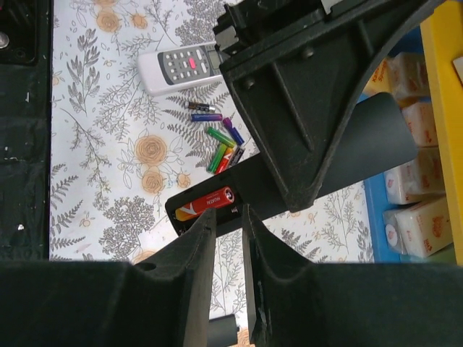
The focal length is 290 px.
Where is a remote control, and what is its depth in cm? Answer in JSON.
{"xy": [168, 71], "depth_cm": 36.4}
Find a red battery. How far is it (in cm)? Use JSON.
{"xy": [222, 196], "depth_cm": 17.3}
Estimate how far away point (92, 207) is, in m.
0.337
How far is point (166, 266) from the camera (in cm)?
7.4
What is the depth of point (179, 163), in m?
0.376
